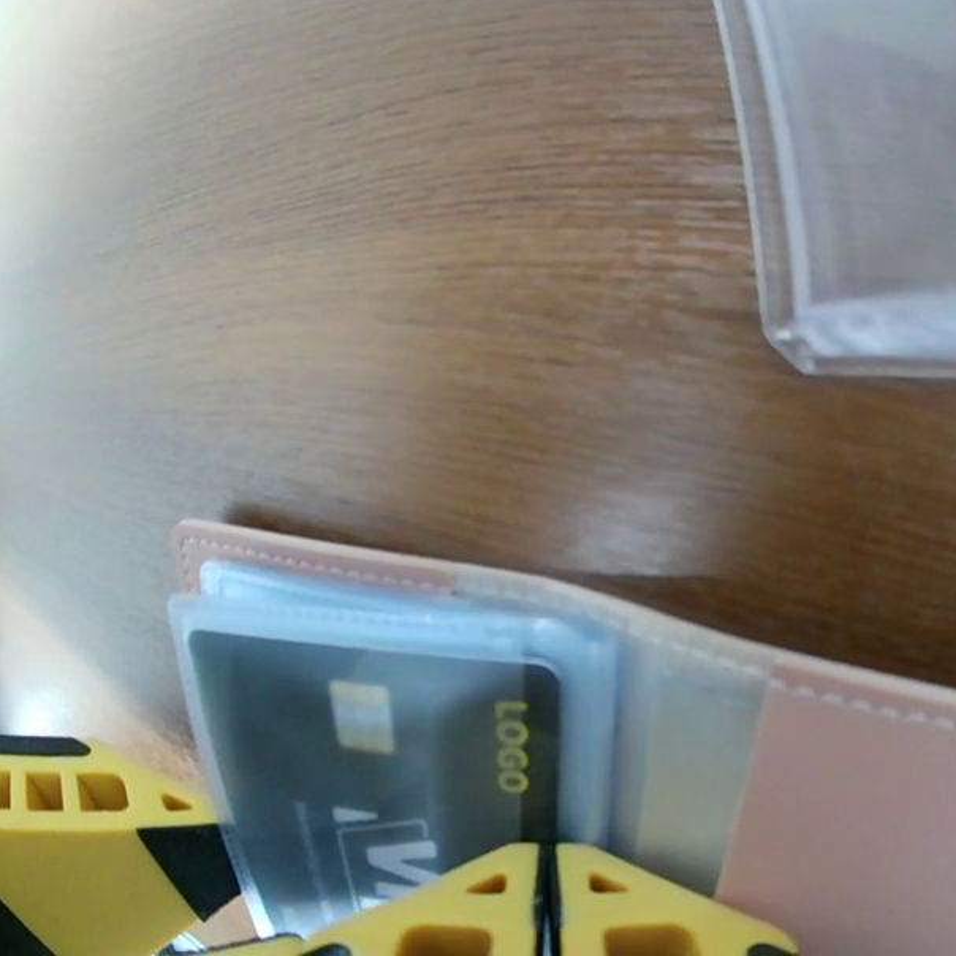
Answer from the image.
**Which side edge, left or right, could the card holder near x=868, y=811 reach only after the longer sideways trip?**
Left.

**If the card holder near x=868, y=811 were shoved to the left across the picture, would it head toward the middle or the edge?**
The middle.

